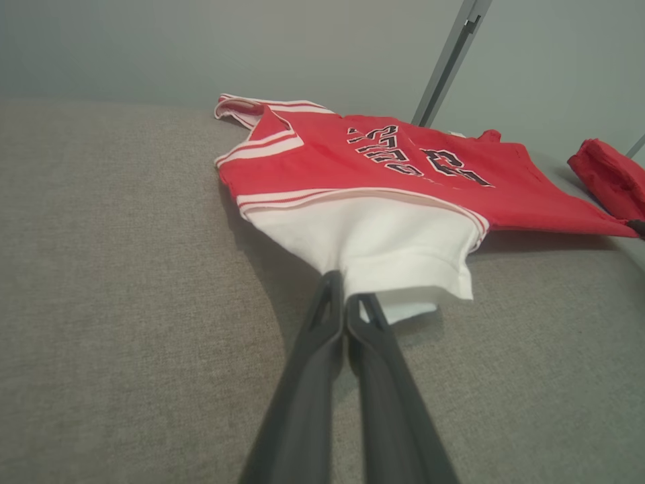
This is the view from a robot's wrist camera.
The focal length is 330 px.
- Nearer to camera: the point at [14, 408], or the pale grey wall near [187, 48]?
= point at [14, 408]
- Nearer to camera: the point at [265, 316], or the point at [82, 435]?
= point at [82, 435]
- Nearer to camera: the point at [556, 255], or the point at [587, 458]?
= point at [587, 458]
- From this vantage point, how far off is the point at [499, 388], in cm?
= 17.4
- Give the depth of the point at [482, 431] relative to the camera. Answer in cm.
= 15.6
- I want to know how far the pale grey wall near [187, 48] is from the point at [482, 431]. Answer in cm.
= 63.5
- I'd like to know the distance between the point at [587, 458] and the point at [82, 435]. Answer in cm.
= 24.1
